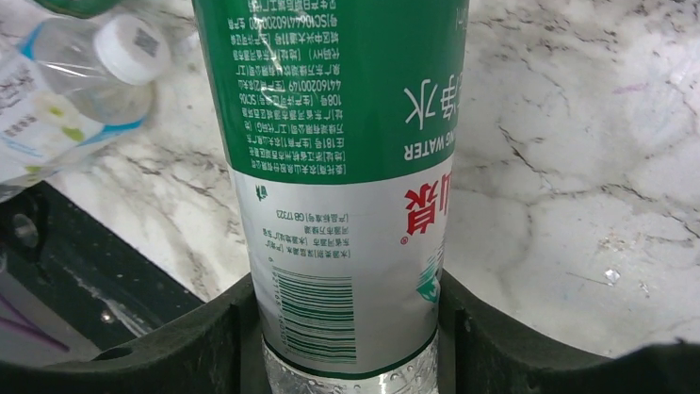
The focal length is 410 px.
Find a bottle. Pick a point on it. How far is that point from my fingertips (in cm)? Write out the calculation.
Where the fingertips would meet: at (349, 273), depth: about 14.9 cm
Bottle: at (61, 97), depth: about 19.7 cm
Forward = object depth - fingertip depth = 19.7 - 14.9 = 4.8 cm
Right of the fingertips: about -14.3 cm
Down from the fingertips: about -7.9 cm
Straight-line distance = sqrt(forward^2 + right^2 + down^2) = sqrt(4.8^2 + (-14.3)^2 + (-7.9)^2) = 17.0 cm
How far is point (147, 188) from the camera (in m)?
0.276
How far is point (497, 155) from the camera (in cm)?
17.8
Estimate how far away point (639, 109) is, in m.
0.153
